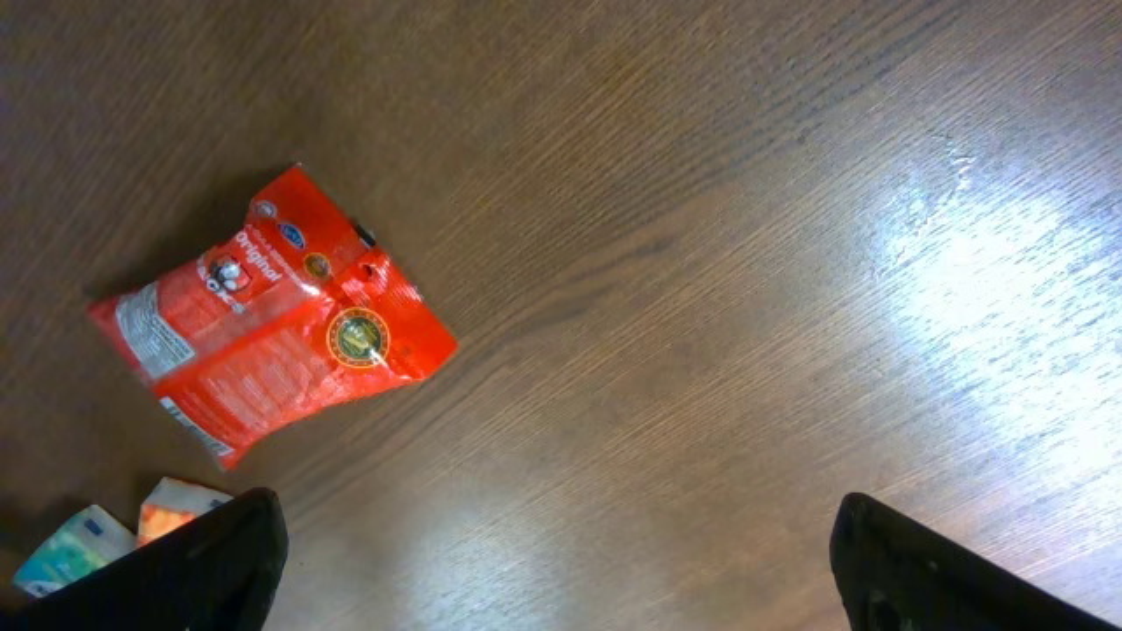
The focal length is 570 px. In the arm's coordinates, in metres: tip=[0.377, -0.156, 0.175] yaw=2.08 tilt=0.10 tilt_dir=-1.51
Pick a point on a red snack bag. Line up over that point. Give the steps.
Red snack bag: at (286, 326)
Where the gripper would land: (592, 241)
Error right in the picture ≈ -0.135 m
Error up in the picture ≈ -0.033 m
Picture right, in the arm's axes = (cos(yaw), sin(yaw)) = (cos(2.08), sin(2.08)) = (-0.487, 0.873)
Picture up, in the arm's axes = (-sin(yaw), cos(yaw)) = (-0.873, -0.487)
Move = error right × picture right + error up × picture up = -0.135 × (-0.487, 0.873) + (-0.033) × (-0.873, -0.487) = (0.095, -0.102) m
New position = tip + move = (0.377, -0.156) + (0.095, -0.102) = (0.472, -0.258) m
Length of the move = √(0.095² + (-0.102)²) = 0.139 m
Lined up to begin with (within 0.02 m)? 0.139 ≥ 0.02, so no
